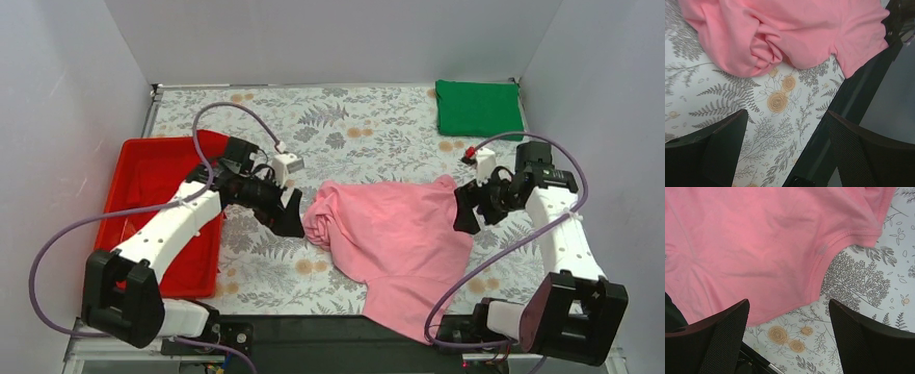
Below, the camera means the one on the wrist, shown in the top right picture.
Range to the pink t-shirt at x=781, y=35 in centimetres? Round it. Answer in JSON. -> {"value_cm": 21}
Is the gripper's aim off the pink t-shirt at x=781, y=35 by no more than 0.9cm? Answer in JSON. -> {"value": false}
